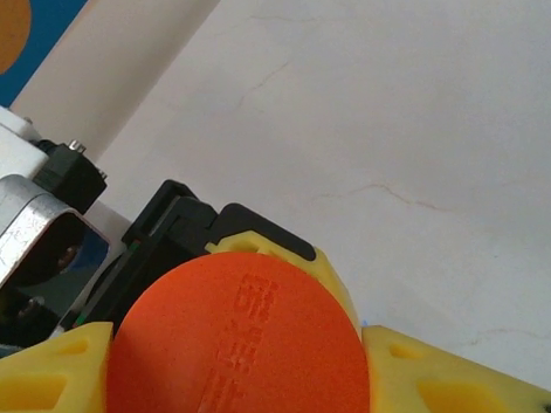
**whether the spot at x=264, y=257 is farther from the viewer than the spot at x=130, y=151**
No.

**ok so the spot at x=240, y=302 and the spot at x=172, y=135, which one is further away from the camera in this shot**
Of the spot at x=240, y=302 and the spot at x=172, y=135, the camera is farther from the spot at x=172, y=135.

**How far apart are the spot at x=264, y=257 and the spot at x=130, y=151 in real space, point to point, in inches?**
The straight-line distance between the spot at x=264, y=257 and the spot at x=130, y=151 is 24.2 in.

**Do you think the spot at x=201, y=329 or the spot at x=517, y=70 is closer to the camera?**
Between the spot at x=201, y=329 and the spot at x=517, y=70, the one closer to the camera is the spot at x=201, y=329.

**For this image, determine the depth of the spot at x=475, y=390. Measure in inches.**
The spot at x=475, y=390 has a depth from the camera of 2.8 in.

